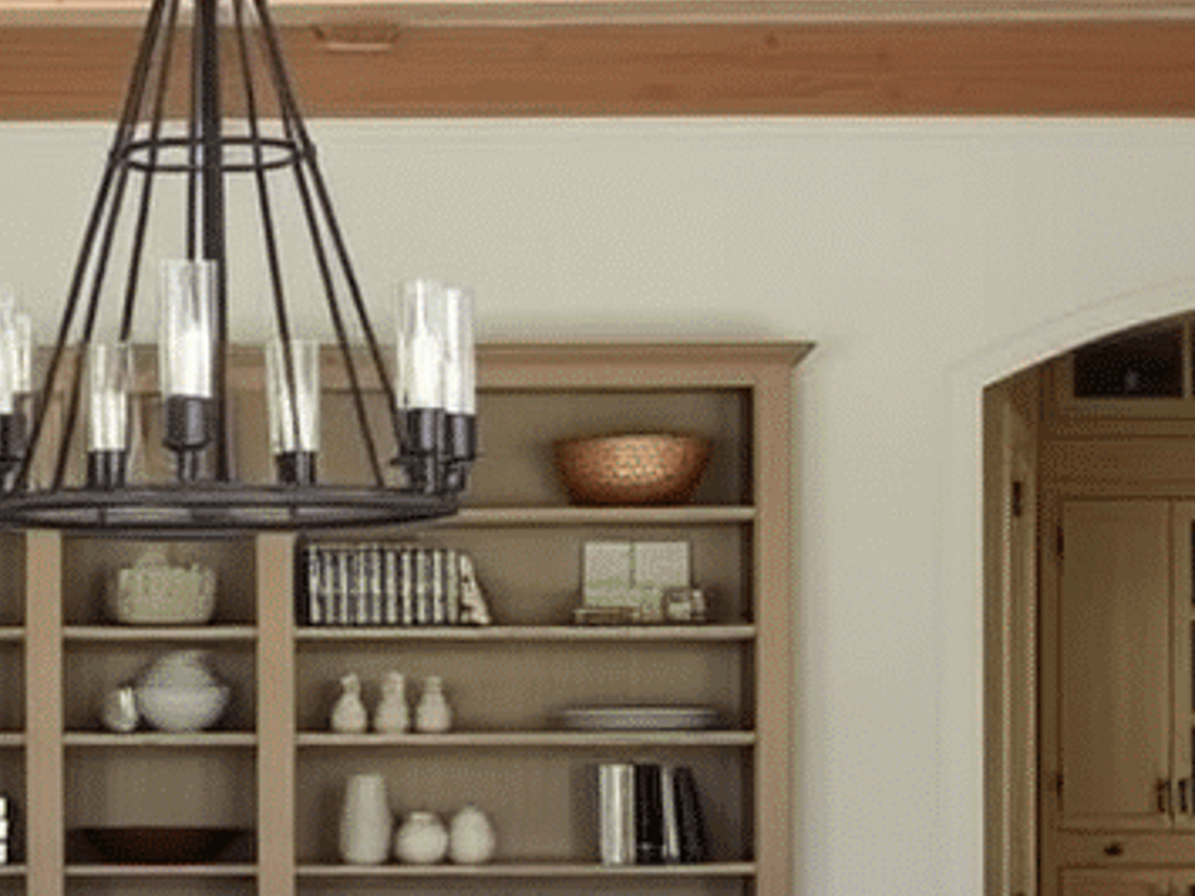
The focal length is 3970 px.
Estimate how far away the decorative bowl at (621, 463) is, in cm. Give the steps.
Edge pixels: (553, 466), (708, 466)
Real span ≈ 29.0 cm
Span in pixels = 708 - 553 = 155 px
Distance from the camera = focal length × real span / span in pixels = 3970 × 29.0 / 155 = 742.8 cm
